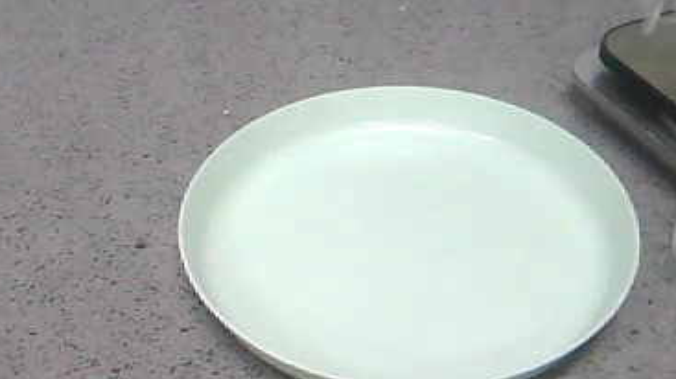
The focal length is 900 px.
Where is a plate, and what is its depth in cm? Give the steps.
Position in the image: (406, 243)
Edges: (179, 244), (638, 244)
Apparent span = 638 - 179 = 459 px
Physical span ≈ 18.2 cm
Distance = focal length · physical span / apparent span = 900 · 18.2 / 459 = 35.7 cm
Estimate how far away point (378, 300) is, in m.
0.363
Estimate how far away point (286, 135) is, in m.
0.436
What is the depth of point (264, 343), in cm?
34.0
